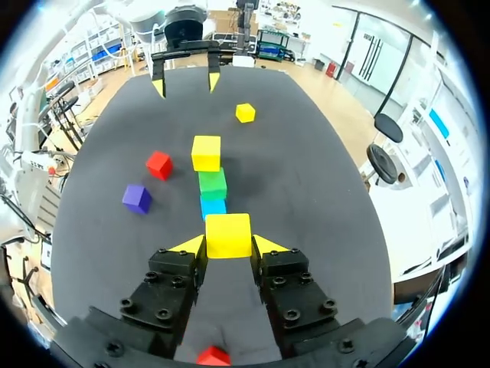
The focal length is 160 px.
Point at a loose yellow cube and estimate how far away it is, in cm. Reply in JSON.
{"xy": [245, 113], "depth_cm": 31.8}
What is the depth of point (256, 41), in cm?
270.0
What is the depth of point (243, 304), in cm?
15.9
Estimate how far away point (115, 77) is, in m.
2.311
